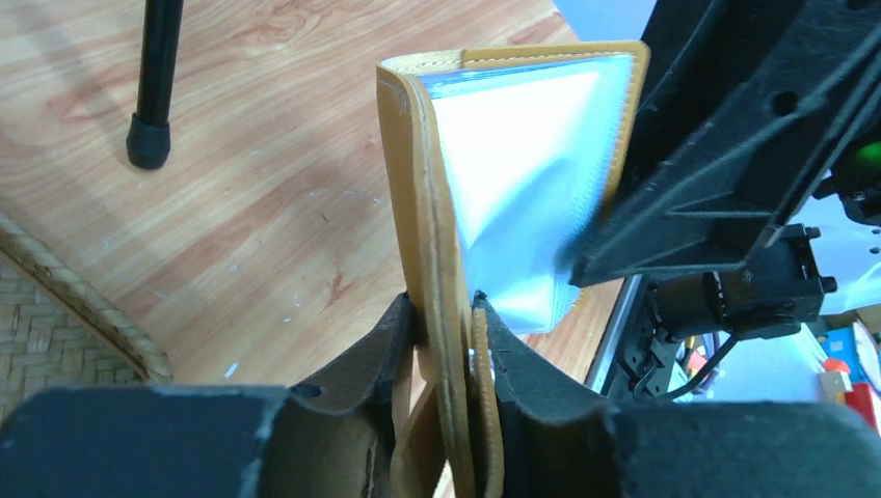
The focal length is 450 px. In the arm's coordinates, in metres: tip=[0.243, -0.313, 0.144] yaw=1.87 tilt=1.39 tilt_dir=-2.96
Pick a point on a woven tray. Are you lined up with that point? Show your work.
Woven tray: at (72, 342)
Going straight down, the gripper lands at: (444, 305)
Offset right in the image ≈ -0.107 m
Offset up in the image ≈ -0.001 m
Image right, in the arm's axes = (cos(yaw), sin(yaw)) = (cos(1.87), sin(1.87)) = (-0.295, 0.956)
Image up, in the arm's axes = (-sin(yaw), cos(yaw)) = (-0.956, -0.295)
Move = offset right · image right + offset up · image up = -0.107 · (-0.295, 0.956) + (-0.001) · (-0.956, -0.295) = (0.033, -0.102) m
Goal = tip + move = (0.243, -0.313) + (0.033, -0.102) = (0.276, -0.415) m
Distance to move = √(0.033² + (-0.102)²) = 0.107 m
Lined up (within 0.02 m)? 0.107 ≥ 0.02, so no
